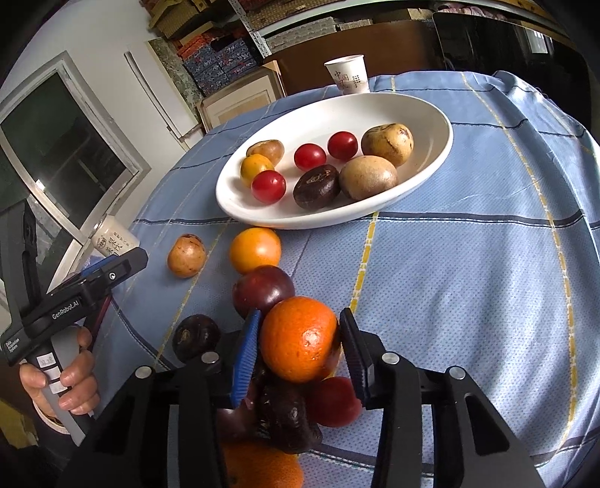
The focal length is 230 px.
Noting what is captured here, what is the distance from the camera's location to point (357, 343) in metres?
0.087

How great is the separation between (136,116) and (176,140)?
354mm

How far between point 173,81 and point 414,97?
1.664m

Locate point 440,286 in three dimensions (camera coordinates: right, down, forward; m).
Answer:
(0.085, 0.018, 0.122)

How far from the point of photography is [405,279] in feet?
0.441

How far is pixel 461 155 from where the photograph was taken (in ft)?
0.568

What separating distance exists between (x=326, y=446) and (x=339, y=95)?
527 mm

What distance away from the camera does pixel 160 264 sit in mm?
267

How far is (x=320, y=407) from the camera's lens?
0.090 metres

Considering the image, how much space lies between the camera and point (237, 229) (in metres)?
0.234

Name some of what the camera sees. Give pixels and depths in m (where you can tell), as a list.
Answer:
- white oval ceramic dish [431,149]
- dark plum [262,287]: 0.133 m

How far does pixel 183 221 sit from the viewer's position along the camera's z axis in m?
0.307

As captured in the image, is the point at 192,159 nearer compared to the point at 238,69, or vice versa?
the point at 192,159

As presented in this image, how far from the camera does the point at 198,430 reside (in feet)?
0.142

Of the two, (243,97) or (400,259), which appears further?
(243,97)

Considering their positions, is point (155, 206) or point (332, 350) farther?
point (155, 206)

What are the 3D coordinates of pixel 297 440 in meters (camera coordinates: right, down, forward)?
(-0.002, 0.080, 0.077)

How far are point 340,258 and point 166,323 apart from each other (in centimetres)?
18.0
